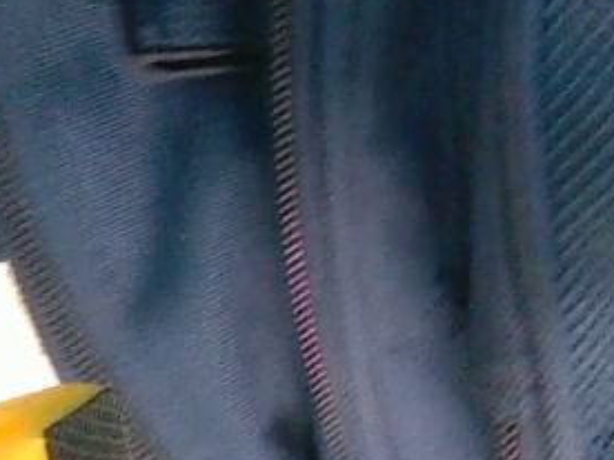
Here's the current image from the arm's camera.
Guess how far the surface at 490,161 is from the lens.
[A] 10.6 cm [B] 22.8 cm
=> [A]
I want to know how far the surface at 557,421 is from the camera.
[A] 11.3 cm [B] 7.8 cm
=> [A]
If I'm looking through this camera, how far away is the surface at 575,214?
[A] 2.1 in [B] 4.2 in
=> [B]
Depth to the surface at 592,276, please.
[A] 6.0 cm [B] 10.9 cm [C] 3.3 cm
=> [B]
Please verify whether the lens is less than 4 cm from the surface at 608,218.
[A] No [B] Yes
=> [A]
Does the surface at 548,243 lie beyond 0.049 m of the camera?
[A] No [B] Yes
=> [B]
